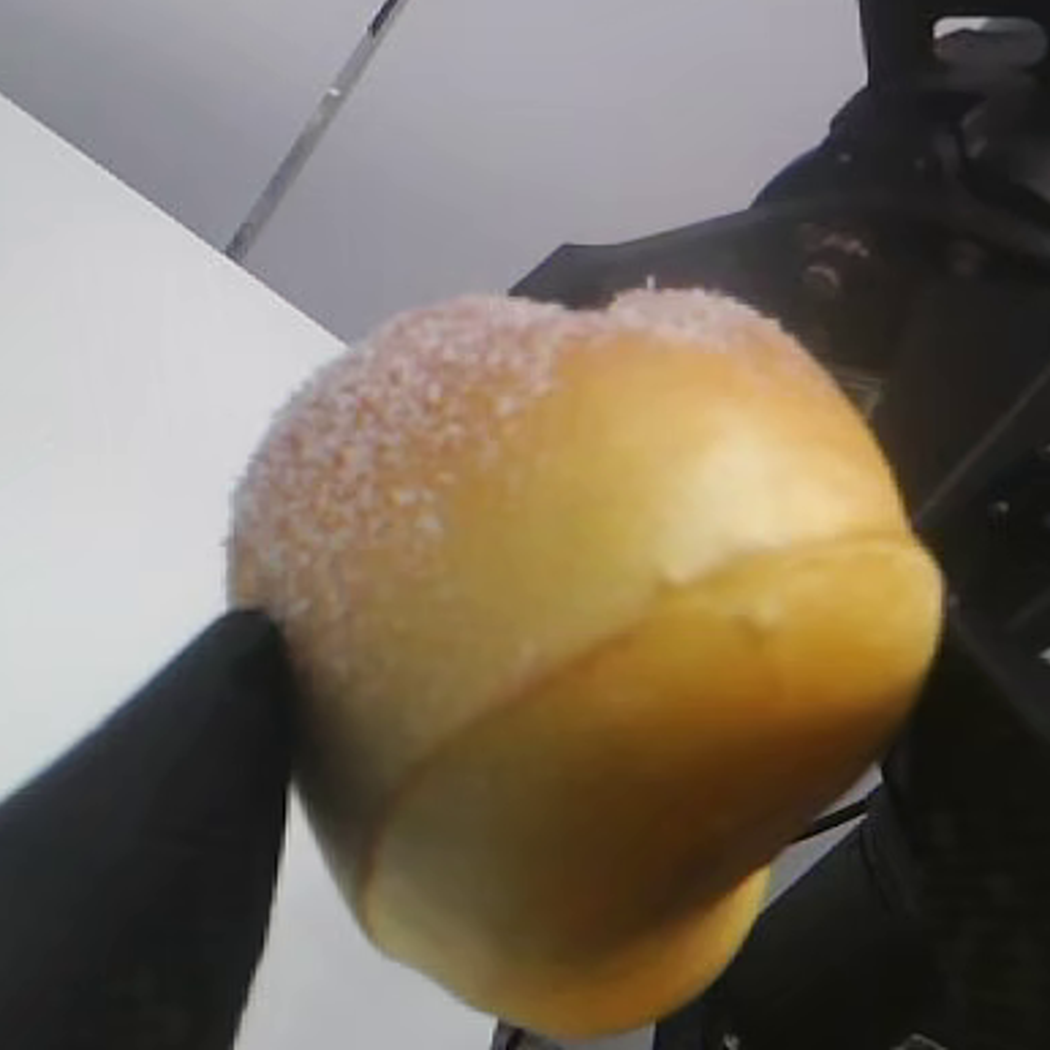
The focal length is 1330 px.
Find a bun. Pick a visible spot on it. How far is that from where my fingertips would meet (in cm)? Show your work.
Where the fingertips would meet: at (600, 704), depth ≈ 12.0 cm
Bun: at (575, 616), depth ≈ 8.9 cm
Ahead = object depth - fingertip depth = 8.9 - 12.0 = -3.1 cm
Right of the fingertips ≈ -0.2 cm
Down from the fingertips ≈ -1.4 cm
Distance = √(ahead² + right² + down²) = √((-3.1)² + (-0.2)² + (-1.4)²) = 3.4 cm
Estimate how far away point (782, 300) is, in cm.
19.1
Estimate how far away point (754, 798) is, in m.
0.095
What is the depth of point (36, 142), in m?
0.718
